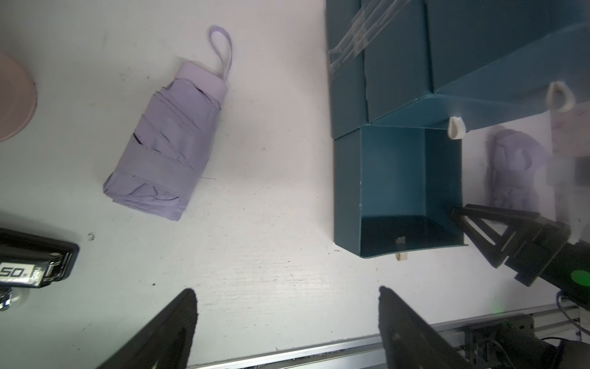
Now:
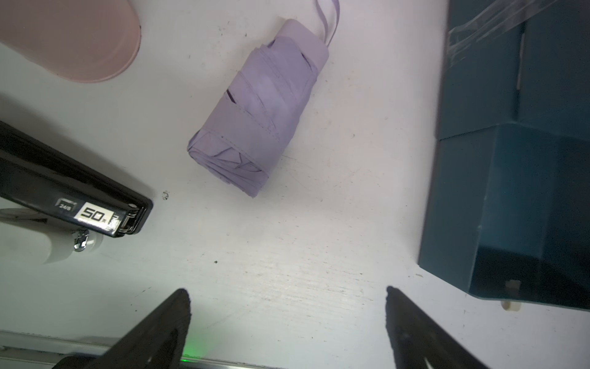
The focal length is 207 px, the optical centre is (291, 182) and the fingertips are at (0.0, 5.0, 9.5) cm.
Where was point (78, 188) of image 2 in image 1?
out of view
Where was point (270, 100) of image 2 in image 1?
[175, 136]
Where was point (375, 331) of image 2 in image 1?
[308, 304]
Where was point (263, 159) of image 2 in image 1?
[178, 187]
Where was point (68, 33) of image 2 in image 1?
out of view
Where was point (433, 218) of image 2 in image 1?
[337, 203]
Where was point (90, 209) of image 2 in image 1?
[7, 268]
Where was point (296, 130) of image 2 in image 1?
[211, 154]
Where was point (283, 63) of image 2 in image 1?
[182, 102]
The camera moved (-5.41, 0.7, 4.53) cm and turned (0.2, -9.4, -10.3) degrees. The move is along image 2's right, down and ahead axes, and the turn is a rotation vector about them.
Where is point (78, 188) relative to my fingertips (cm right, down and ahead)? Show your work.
Same point in image 1: out of view, so can't triangulate
Depth by eye ≈ 15.3 cm
Right of the camera = (x - centre x) × depth / focal length = (78 - 291) × 15.3 / 207 = -15.7 cm
Down from the camera = (y - centre y) × depth / focal length = (188 - 182) × 15.3 / 207 = 0.4 cm
From the fingertips = (right, down, depth) - fingertips = (-15.7, 0.4, 15.3) - (0.0, 5.0, 9.5) = (-15.7, -4.6, 5.8) cm
Would closing now pinch that exact spot? no
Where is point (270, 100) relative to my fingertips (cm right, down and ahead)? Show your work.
Same point in image 1: (175, 136)
Lens distortion: small
With the camera's turn undone = (175, 136) rotated by (-0.2, 9.4, 10.3) degrees = (225, 124)
Shift in x = 225 - 270 = -45 px
Pixels from centre = 225 - 291 = -66 px
Depth = (focal length × move right - pixels from centre × move ahead) / shift = (207 × (-5.41) - (-66) × 4.53) / (-45) = (-1119.87 - (-298.98)) / (-45) = -820.89 / (-45) = 18.2 cm
Right of the camera ≈ -1.8 cm
Down from the camera ≈ -6.7 cm
From the fingertips = (right, down, depth) - fingertips = (-1.8, -6.7, 18.2) - (0.0, 5.0, 9.5) = (-1.8, -11.7, 8.7) cm
Would closing now pinch that exact spot? no
